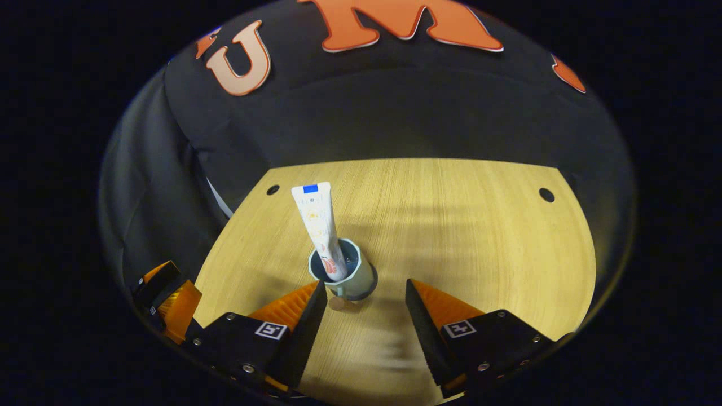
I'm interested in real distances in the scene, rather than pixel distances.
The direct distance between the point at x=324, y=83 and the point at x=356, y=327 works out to 55.7 cm.
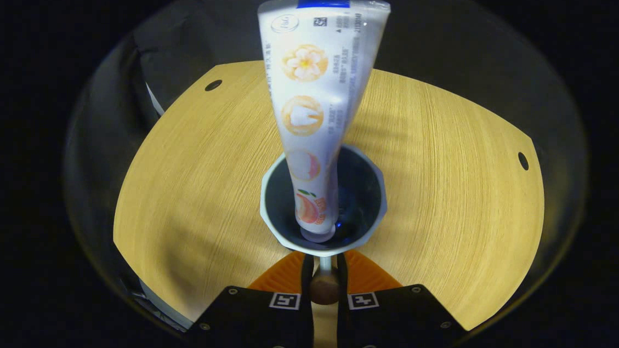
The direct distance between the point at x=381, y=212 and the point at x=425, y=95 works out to 31.2 cm.
